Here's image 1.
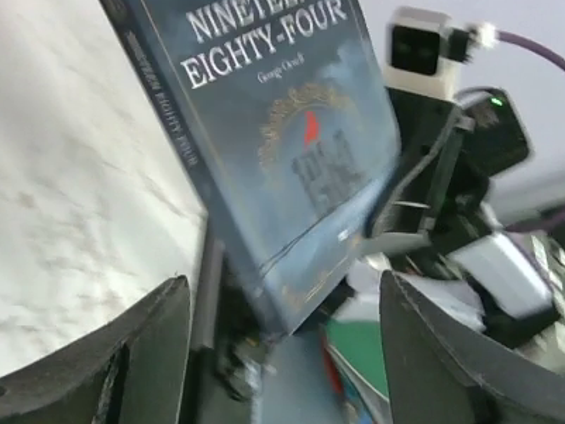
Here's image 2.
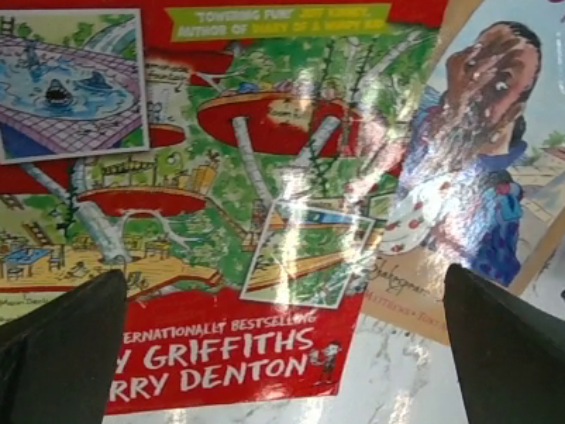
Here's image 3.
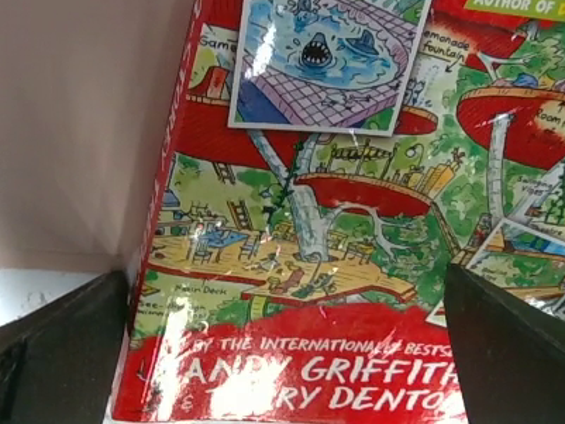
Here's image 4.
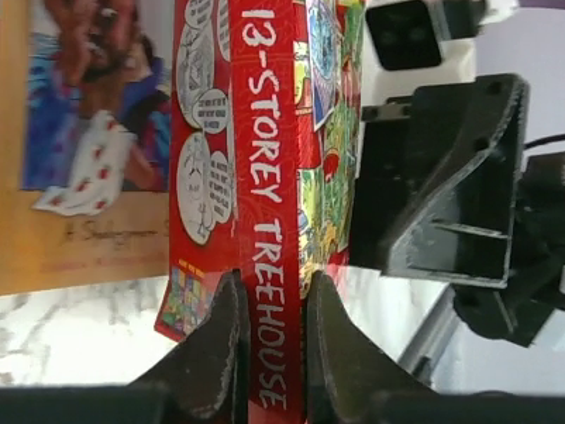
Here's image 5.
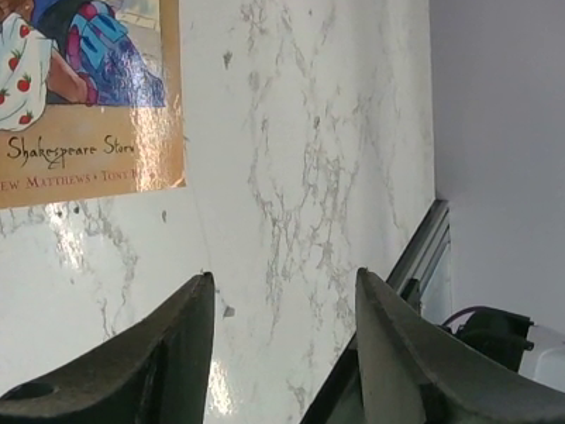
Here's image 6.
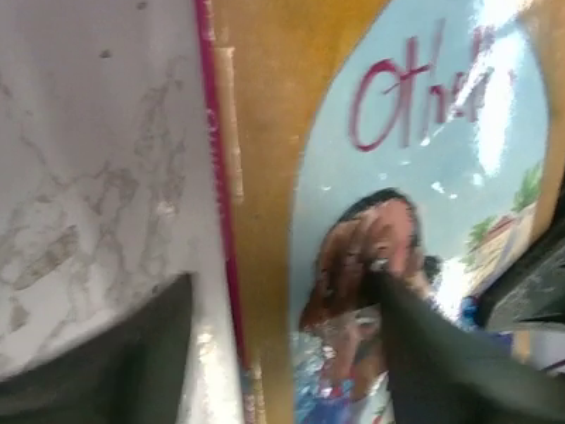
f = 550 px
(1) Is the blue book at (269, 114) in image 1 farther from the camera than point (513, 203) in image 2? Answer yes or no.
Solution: Yes
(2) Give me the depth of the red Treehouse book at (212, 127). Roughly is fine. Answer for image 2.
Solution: 0.16 m
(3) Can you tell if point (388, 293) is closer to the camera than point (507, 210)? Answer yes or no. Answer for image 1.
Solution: Yes
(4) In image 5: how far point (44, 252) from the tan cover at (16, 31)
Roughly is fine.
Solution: 0.09 m
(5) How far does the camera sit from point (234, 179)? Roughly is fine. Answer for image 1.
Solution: 0.27 m
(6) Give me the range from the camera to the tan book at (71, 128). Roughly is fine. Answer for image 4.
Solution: 0.21 m
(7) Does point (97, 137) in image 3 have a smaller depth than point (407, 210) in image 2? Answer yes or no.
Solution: Yes
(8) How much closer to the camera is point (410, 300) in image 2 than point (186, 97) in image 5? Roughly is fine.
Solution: 0.05 m
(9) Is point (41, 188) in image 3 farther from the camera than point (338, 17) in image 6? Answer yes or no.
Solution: Yes
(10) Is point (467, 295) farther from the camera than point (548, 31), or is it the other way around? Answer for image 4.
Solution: Point (548, 31)
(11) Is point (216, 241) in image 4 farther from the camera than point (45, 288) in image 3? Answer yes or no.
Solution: Yes
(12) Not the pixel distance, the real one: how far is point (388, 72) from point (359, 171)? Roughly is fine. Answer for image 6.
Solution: 0.02 m
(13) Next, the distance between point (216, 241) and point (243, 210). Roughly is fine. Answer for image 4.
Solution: 0.05 m
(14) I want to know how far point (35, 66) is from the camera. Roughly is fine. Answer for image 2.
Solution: 0.14 m
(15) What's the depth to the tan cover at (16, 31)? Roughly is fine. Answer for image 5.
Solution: 0.20 m
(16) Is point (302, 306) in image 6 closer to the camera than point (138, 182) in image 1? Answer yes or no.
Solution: Yes
